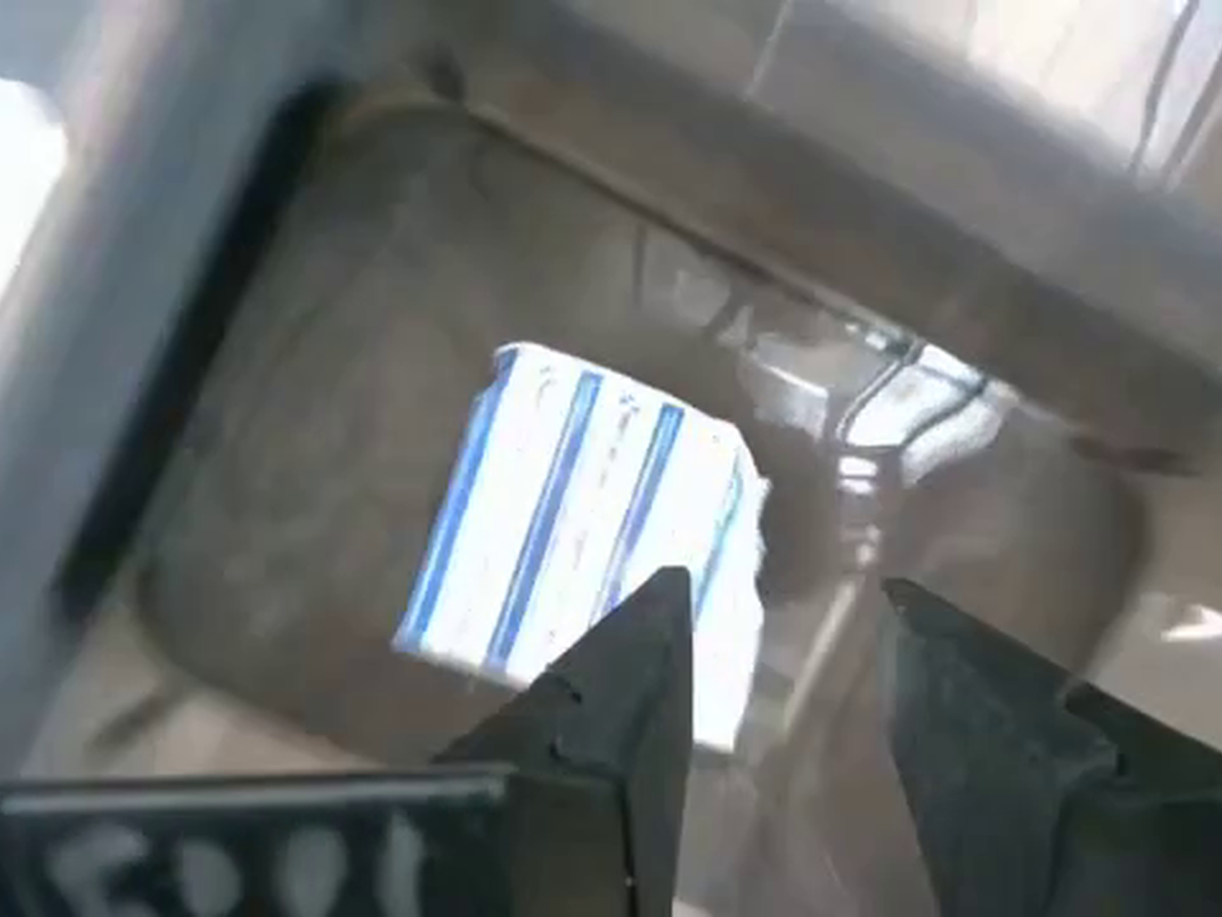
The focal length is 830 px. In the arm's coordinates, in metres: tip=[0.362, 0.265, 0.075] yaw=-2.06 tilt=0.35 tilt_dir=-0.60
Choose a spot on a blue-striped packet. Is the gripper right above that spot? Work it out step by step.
Blue-striped packet: at (581, 541)
Where the gripper would land: (765, 567)
Offset right in the picture ≈ -0.034 m
Offset up in the picture ≈ 0.006 m
Picture right, in the arm's axes = (cos(yaw), sin(yaw)) = (cos(-2.06), sin(-2.06)) = (-0.470, -0.883)
Picture up, in the arm's axes = (-sin(yaw), cos(yaw)) = (0.883, -0.470)
Move = offset right × picture right + offset up × picture up = -0.034 × (-0.470, -0.883) + 0.006 × (0.883, -0.470) = (0.021, 0.027) m
New position = tip + move = (0.362, 0.265) + (0.021, 0.027) = (0.383, 0.292) m
Distance to move = √(0.021² + 0.027²) = 0.034 m
Lined up (within 0.02 m)? 0.034 ≥ 0.02, so no
